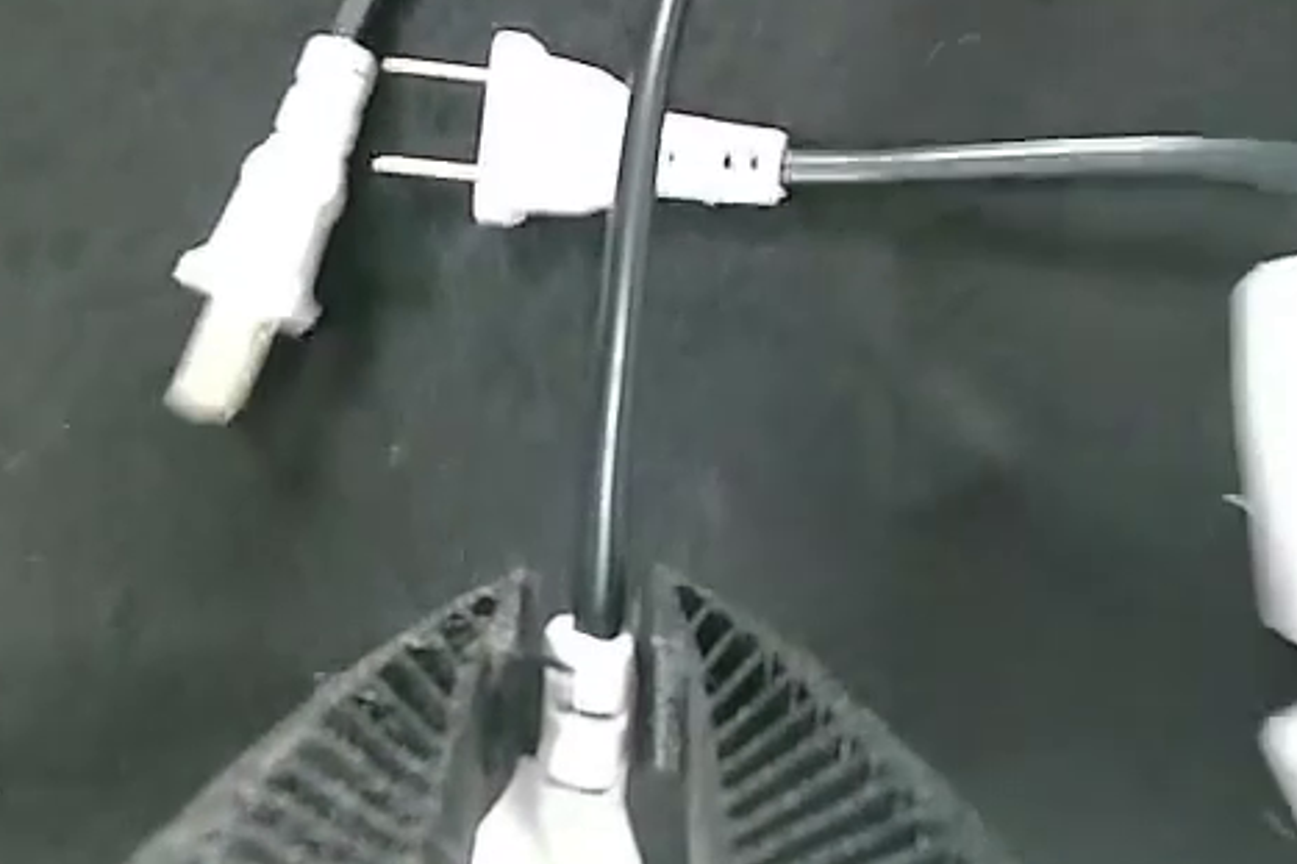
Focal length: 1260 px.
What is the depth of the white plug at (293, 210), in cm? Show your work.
Physical size ≈ 5.6 cm
Edge pixels: (177, 409), (376, 69)
Size in the image = √((376 - 177)² + (409 - 69)²) = 394 px
Distance = focal length × physical size / size in the image = 1260 × 5.6 / 394 = 17.9 cm
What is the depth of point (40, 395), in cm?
18.7
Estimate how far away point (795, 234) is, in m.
0.170
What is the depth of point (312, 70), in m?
0.171
